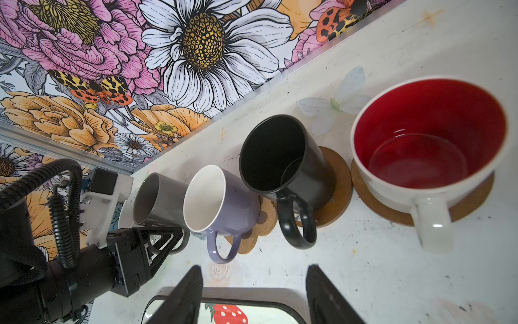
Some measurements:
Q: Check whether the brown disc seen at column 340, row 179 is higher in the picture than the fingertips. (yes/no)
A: Yes
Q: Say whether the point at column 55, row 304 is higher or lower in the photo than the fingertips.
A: Lower
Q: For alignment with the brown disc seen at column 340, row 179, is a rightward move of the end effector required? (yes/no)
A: Yes
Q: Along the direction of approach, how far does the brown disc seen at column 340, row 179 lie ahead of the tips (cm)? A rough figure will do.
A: 13
